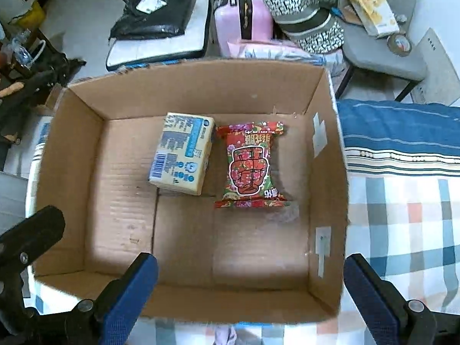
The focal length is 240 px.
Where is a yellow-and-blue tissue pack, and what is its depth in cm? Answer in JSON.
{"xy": [183, 154], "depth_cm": 26.7}
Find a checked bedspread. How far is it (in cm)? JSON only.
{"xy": [436, 220], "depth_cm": 28.4}
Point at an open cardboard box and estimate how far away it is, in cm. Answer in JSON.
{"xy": [332, 197], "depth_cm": 22.1}
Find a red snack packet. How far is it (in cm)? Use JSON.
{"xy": [252, 166], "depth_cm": 27.5}
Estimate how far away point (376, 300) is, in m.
0.07
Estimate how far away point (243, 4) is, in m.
0.70
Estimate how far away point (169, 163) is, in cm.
26.5
